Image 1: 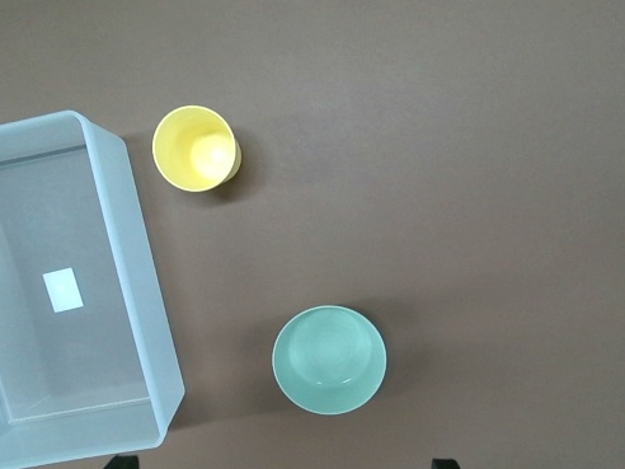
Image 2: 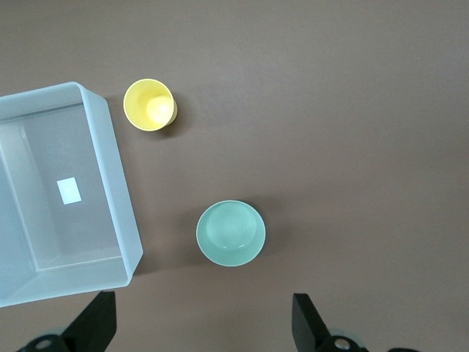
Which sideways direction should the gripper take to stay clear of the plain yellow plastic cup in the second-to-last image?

Right

